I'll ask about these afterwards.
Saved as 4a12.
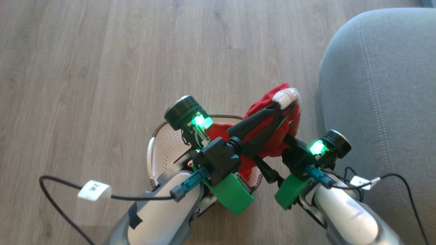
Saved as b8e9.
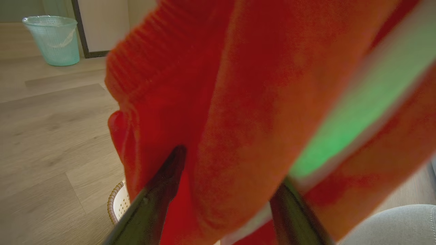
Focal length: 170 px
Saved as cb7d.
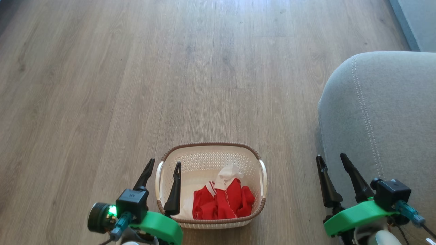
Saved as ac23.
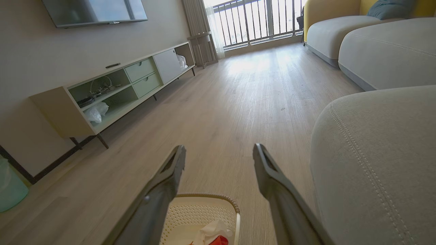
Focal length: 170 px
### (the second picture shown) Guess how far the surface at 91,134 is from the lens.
68.0 cm or so.

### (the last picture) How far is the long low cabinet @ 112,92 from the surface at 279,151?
It comes to 127.6 cm.

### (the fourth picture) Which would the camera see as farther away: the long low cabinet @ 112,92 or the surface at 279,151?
The long low cabinet @ 112,92 sits farther back.

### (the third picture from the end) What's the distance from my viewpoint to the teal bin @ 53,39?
Looks like 83.9 cm.

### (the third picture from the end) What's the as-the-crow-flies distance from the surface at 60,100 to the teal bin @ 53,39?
Approximately 34.2 cm.

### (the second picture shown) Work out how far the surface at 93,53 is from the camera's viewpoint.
Around 117.1 cm.

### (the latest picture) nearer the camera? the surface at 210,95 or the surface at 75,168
The nearer one is the surface at 75,168.

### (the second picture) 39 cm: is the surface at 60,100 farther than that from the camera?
yep

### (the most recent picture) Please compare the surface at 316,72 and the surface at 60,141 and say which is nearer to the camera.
It looks like the surface at 60,141 is nearer.

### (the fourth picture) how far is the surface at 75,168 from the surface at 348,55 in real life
I get 201.2 cm.

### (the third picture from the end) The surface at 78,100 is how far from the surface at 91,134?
Somewhere around 28.7 cm.

